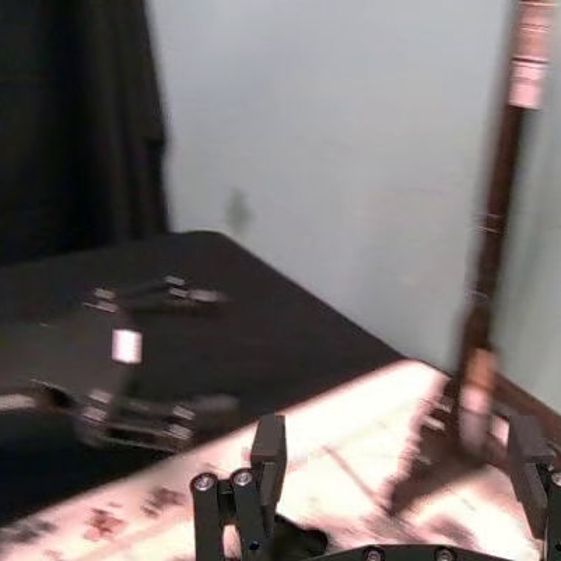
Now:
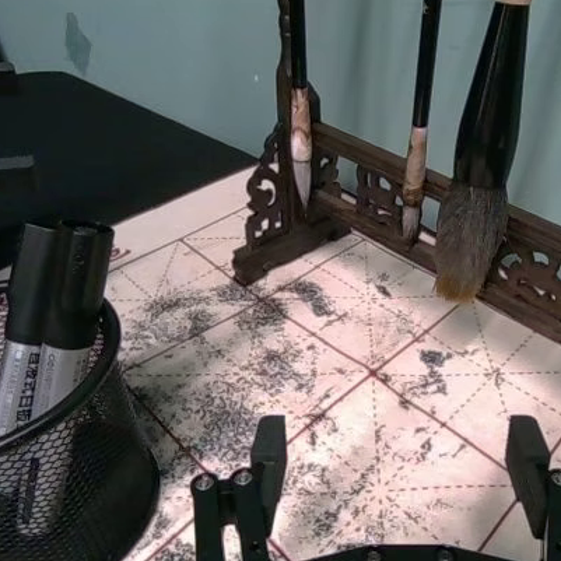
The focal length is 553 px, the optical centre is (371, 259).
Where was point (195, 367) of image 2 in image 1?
out of view
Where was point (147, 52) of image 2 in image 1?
[310, 238]
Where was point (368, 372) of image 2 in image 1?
out of view
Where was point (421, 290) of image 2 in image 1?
out of view
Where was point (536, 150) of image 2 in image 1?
out of view
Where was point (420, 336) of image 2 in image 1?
out of view
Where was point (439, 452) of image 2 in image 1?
out of view
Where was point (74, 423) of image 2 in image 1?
out of view
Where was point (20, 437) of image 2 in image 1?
out of view
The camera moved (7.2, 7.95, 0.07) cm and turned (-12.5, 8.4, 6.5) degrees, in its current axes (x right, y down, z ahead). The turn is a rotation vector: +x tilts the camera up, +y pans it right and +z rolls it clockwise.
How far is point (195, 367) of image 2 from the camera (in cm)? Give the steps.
Same point in image 1: out of view, so can't triangulate
Estimated depth ≈ 31.1 cm
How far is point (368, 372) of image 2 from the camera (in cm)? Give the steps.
Same point in image 1: out of view, so can't triangulate
Estimated depth ≈ 31.2 cm
